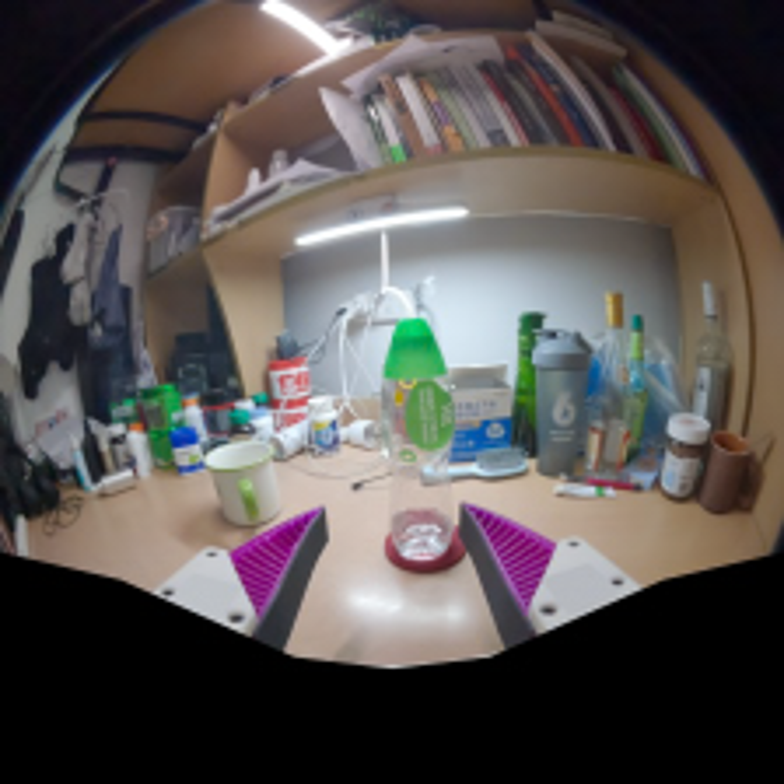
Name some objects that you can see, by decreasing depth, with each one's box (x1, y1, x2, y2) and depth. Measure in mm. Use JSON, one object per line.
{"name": "green glass bottle", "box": [511, 312, 546, 455], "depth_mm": 503}
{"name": "blue and white box", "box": [448, 364, 514, 462], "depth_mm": 486}
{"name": "gray shaker bottle", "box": [532, 329, 592, 476], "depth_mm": 369}
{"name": "green glass bottle", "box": [623, 315, 648, 458], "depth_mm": 364}
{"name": "white enamel mug", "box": [206, 441, 280, 525], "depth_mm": 320}
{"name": "red round coaster", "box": [385, 528, 466, 574], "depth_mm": 273}
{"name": "clear plastic bottle", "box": [382, 318, 455, 560], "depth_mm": 238}

